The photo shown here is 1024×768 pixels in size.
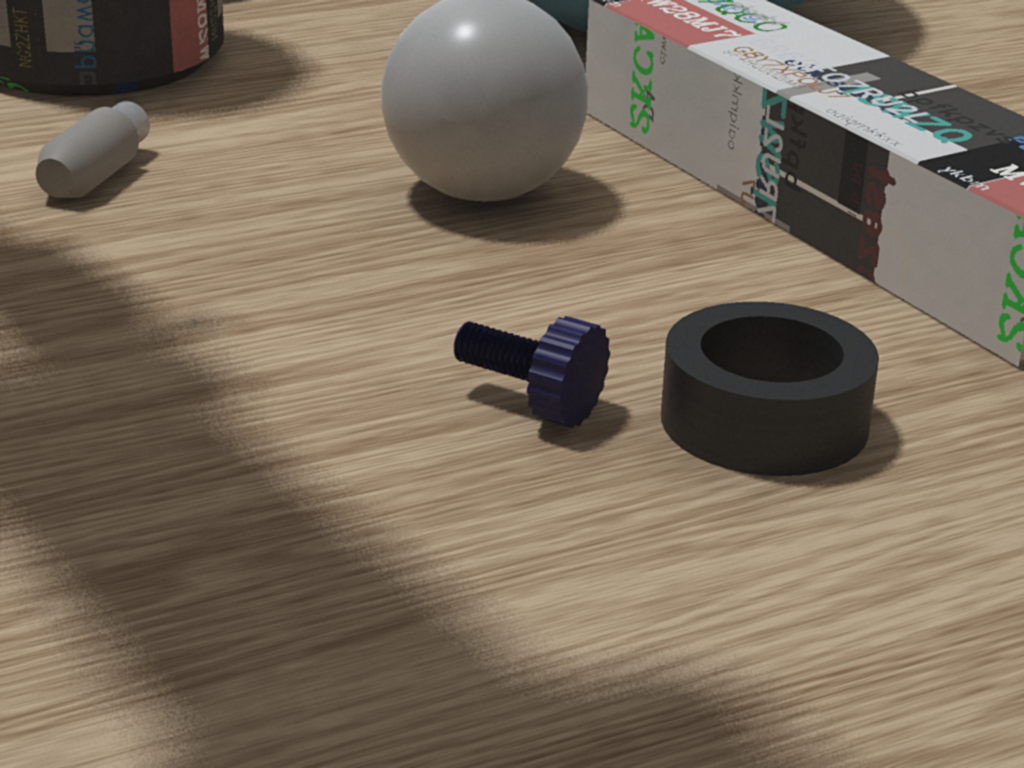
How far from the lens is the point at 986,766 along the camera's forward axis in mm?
326

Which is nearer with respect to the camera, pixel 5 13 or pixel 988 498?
pixel 988 498

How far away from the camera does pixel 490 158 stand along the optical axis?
1.665 feet

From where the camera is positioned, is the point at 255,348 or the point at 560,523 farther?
the point at 255,348

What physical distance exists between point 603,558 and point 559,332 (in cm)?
6.0

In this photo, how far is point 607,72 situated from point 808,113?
98 millimetres

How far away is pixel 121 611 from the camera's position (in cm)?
36.0

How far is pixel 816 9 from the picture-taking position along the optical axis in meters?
0.705

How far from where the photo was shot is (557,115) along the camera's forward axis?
50.9cm

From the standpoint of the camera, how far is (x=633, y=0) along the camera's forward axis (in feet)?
1.907

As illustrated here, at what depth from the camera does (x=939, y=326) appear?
0.475m

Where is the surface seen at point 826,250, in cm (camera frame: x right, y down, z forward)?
(8.5, -3.6, 51.0)

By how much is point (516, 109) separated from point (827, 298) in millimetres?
97

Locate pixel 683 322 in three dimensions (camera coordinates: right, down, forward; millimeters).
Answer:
(39, -14, 431)

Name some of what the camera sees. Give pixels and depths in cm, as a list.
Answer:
- plug [91, 150]: 52.6 cm

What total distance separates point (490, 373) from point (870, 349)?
8.9cm

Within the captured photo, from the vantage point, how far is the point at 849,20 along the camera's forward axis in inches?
27.32

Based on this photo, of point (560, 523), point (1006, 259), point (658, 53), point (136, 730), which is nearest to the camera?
point (136, 730)
